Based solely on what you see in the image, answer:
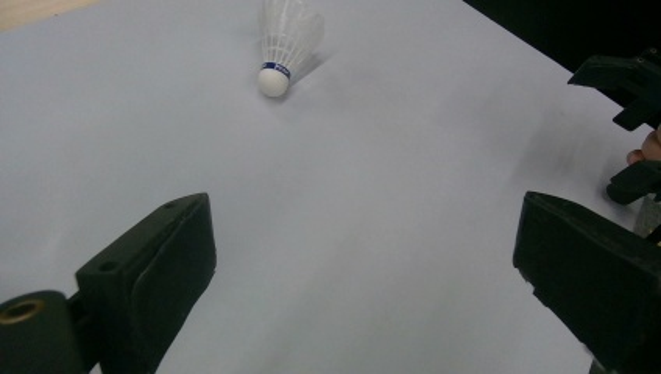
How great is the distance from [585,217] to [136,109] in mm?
287

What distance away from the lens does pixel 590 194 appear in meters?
0.329

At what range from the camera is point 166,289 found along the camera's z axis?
0.071 metres

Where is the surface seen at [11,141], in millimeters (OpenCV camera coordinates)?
(-217, -32, 228)

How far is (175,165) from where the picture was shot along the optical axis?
246mm

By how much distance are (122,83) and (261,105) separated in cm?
11.0

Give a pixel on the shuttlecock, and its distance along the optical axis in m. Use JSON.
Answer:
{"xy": [287, 42], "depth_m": 0.286}

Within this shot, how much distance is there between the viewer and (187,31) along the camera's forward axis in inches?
12.31

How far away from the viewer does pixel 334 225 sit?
0.826 ft

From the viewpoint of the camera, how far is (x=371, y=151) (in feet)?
0.959

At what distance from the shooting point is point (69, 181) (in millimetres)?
224

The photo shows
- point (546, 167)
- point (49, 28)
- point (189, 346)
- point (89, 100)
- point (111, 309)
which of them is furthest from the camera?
point (546, 167)

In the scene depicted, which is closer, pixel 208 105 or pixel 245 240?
pixel 245 240

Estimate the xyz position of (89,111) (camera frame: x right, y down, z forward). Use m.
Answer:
(-0.181, -0.057, 0.252)

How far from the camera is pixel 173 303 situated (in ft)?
0.240

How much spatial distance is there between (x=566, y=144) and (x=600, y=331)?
0.359 meters

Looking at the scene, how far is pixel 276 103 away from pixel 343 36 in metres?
0.123

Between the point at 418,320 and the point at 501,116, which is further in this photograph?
the point at 501,116
